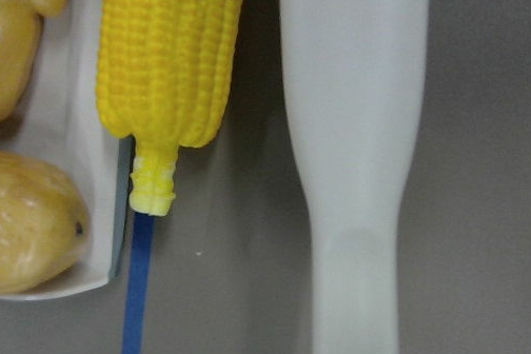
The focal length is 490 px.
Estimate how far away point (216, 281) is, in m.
0.236
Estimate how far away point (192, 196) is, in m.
0.228
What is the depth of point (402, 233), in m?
0.222
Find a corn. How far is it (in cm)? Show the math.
Location: (169, 26)
Edges: (97, 84), (228, 96)
Size in pixels = sqrt((228 - 97)^2 + (96 - 84)^2) = 132 px
Real size: about 4.9 cm
Distance = focal length * real size / size in pixels = 490 * 4.9 / 132 = 18.2 cm
